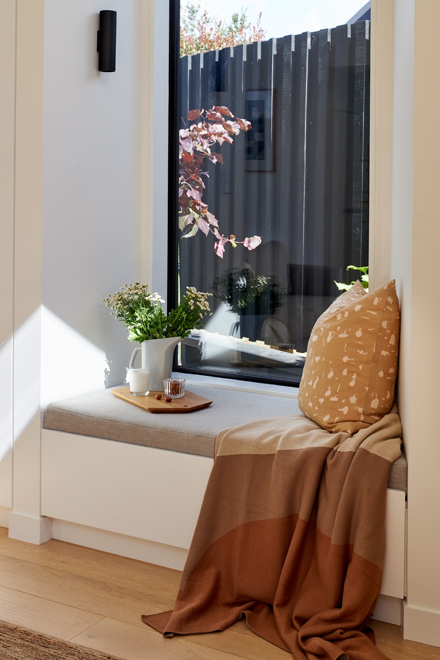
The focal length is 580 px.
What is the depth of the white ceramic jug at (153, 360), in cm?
242.8
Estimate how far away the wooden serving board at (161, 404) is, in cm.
219.7
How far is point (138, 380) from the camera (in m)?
2.312
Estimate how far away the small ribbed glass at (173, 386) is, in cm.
226.6
